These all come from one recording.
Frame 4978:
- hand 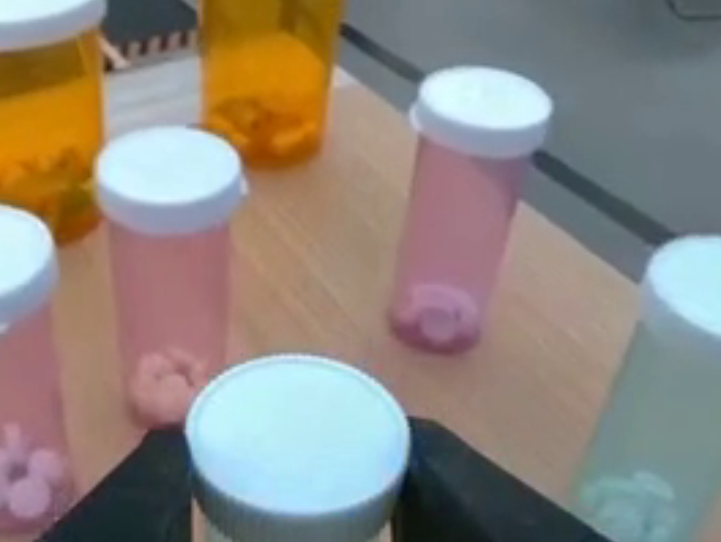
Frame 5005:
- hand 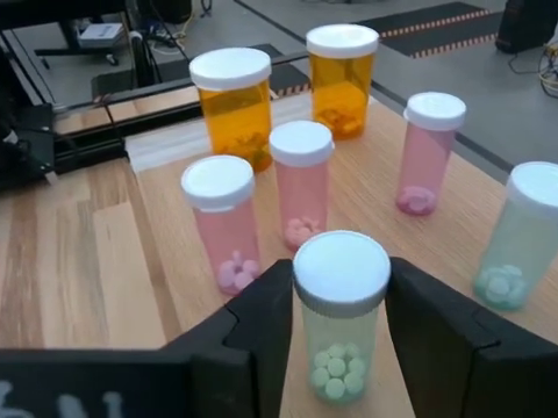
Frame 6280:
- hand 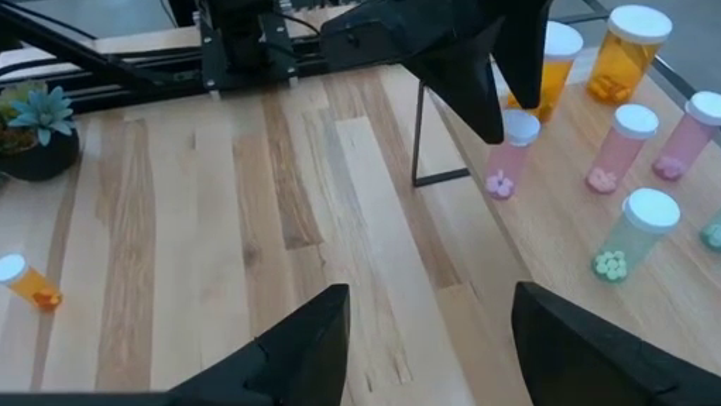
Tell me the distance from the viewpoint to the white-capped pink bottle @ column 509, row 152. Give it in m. 0.287
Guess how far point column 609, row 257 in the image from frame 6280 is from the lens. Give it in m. 0.269
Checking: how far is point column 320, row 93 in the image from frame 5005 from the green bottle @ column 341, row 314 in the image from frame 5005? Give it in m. 0.191
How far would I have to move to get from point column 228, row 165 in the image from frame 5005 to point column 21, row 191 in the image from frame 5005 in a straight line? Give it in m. 0.469
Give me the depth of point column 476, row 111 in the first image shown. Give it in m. 0.185
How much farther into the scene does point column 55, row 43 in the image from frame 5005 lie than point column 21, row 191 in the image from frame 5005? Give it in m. 2.555
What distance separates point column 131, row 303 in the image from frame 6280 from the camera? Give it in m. 0.445
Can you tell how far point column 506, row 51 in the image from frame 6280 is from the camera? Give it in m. 0.275
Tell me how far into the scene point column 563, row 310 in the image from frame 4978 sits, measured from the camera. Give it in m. 0.234
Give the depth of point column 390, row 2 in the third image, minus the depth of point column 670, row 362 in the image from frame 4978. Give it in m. 0.035
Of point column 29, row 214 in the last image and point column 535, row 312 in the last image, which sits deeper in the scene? point column 29, row 214 in the last image
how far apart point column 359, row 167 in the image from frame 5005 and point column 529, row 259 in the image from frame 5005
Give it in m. 0.122
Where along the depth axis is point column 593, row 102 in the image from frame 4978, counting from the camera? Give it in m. 2.513
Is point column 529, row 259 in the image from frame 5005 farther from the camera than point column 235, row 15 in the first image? No
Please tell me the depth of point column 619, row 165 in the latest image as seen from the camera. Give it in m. 0.299
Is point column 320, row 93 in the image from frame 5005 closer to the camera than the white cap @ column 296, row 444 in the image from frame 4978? No
